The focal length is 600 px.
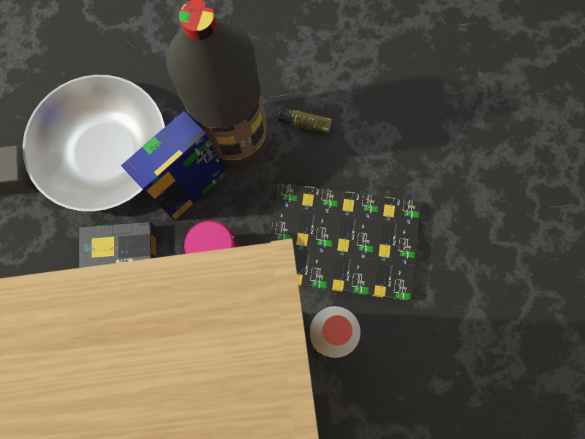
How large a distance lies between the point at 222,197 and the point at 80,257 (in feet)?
0.646

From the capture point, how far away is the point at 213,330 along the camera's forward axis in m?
0.252

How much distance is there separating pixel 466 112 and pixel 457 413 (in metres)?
0.397

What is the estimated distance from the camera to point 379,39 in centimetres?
85.3

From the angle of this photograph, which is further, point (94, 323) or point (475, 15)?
point (475, 15)

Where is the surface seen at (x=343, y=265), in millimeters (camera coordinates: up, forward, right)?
(-58, 766, 65)

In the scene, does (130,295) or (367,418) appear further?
(367,418)

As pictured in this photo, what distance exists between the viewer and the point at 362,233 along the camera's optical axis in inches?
30.47

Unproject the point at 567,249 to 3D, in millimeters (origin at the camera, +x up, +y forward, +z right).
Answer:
(-39, 784, 358)

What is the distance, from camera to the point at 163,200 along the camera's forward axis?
715 mm

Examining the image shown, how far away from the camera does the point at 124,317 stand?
0.834 feet

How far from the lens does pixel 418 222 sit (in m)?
0.775

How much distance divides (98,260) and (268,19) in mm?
411

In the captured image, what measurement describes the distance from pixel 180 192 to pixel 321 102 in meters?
0.239

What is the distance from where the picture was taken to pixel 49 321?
0.255 metres

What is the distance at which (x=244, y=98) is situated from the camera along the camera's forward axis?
62.0 cm

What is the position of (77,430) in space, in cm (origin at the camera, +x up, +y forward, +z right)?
(-8.6, 24.5, -8.8)

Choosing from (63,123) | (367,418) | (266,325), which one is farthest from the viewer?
(63,123)

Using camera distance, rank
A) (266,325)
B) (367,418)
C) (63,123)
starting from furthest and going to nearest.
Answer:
(63,123) → (367,418) → (266,325)

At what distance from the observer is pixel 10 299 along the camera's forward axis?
25.7cm

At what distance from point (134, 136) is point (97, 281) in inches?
23.58

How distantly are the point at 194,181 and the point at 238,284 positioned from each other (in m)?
0.504

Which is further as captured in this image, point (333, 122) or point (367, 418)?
point (333, 122)
